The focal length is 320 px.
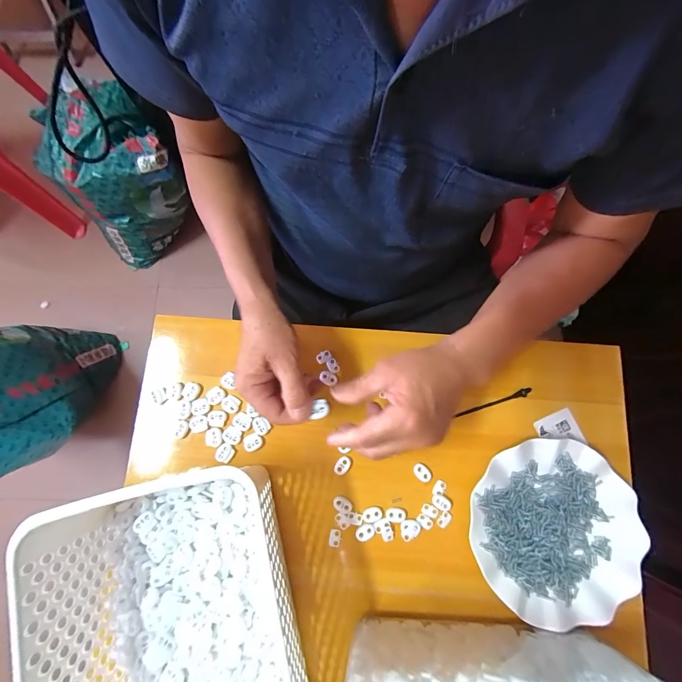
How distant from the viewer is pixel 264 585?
32.2 cm

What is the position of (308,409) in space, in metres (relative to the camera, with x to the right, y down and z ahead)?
(-0.031, 0.066, 0.304)

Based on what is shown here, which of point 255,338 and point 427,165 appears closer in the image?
point 427,165

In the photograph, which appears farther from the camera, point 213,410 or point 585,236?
point 213,410

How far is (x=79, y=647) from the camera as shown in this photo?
28.5 cm

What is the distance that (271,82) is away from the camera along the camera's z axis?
0.671 feet

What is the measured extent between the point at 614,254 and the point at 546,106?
7.96 inches

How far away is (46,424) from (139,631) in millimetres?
494

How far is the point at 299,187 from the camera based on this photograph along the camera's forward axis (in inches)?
11.39

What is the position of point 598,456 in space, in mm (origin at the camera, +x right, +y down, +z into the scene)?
(291, 130, 356)

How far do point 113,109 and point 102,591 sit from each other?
89.3cm

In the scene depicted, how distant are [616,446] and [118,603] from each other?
0.844 m

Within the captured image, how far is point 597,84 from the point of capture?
0.554 feet

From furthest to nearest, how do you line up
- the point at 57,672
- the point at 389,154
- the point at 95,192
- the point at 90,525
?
the point at 95,192
the point at 90,525
the point at 57,672
the point at 389,154

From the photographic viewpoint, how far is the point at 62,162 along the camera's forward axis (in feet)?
2.278

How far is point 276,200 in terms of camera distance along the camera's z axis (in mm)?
360

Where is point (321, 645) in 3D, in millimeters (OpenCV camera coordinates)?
(-21, 332, 344)

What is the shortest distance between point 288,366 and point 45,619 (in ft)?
0.960

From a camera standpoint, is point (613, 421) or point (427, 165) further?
point (613, 421)

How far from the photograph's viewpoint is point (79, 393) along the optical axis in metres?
0.734

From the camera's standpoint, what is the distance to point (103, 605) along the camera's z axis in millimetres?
315

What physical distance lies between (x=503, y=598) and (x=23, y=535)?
45.2 centimetres

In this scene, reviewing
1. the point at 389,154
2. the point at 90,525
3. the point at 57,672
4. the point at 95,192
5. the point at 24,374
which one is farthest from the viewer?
the point at 95,192
